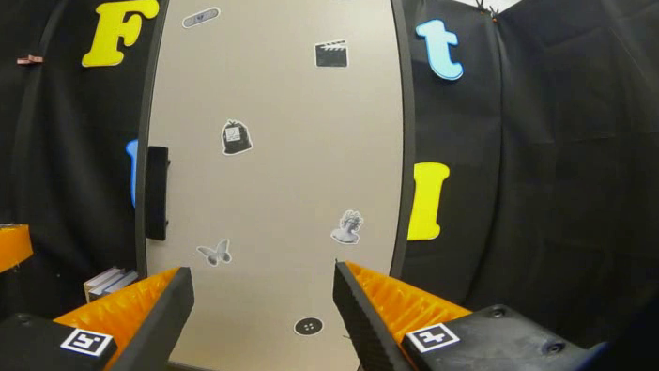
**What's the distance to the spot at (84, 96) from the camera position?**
72.4 centimeters

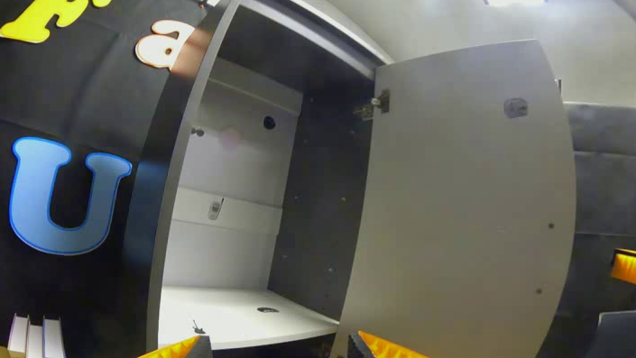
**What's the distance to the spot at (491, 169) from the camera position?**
37.7 centimeters

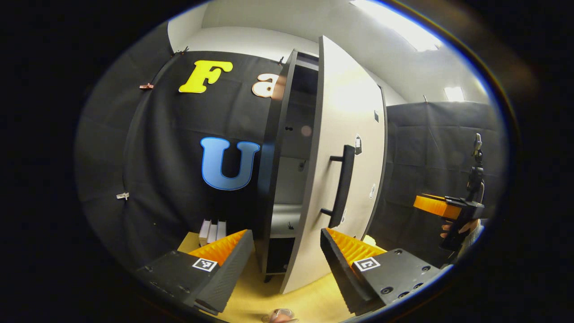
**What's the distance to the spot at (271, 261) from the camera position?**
41.8 centimeters

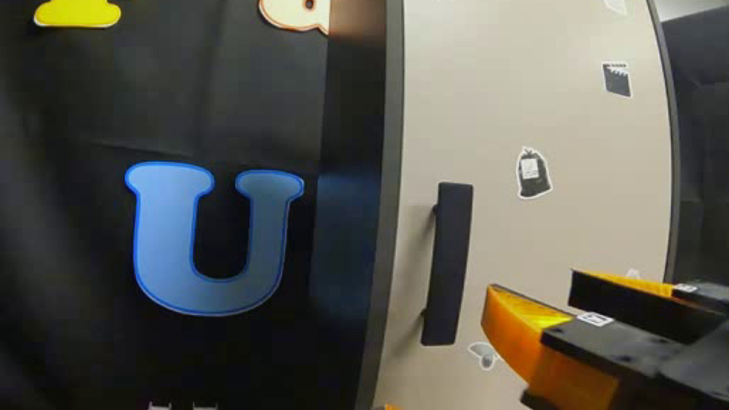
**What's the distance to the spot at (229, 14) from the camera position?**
77.9 centimeters

